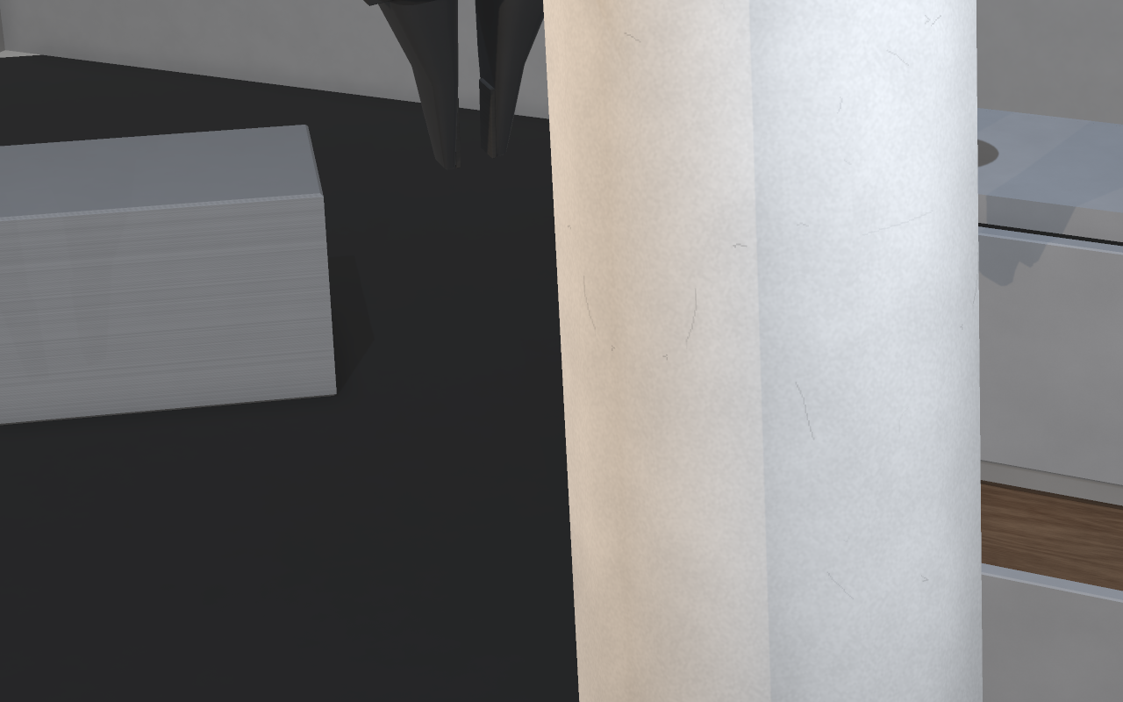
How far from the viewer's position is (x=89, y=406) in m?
3.073

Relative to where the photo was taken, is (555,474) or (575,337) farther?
(555,474)

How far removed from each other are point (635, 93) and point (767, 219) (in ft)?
0.099

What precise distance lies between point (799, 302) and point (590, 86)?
5.1cm

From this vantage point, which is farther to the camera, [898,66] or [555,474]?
[555,474]

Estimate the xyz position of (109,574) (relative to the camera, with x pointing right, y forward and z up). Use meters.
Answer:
(-0.532, 2.677, -0.263)

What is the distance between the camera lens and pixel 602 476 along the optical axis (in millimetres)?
401

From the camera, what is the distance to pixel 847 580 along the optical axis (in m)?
0.388

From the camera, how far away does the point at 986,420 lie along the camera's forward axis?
1.360m

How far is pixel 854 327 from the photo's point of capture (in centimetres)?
37.8

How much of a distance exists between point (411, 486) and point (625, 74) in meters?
2.511

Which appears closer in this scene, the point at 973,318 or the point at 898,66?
the point at 898,66

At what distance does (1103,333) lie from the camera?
1307mm

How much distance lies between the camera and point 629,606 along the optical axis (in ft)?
1.320

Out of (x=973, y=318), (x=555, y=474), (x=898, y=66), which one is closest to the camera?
(x=898, y=66)

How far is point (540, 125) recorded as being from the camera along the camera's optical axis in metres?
4.224

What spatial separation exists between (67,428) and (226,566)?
0.474 meters

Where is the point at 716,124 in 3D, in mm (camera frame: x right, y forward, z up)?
(25, 371, 37)

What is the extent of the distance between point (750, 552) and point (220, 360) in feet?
8.979

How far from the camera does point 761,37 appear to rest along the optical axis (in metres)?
0.367

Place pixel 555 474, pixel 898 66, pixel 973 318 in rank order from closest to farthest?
1. pixel 898 66
2. pixel 973 318
3. pixel 555 474

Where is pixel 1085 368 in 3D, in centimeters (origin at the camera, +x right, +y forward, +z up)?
(30.4, 132.0, -1.0)

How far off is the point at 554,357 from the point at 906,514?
284.5 cm
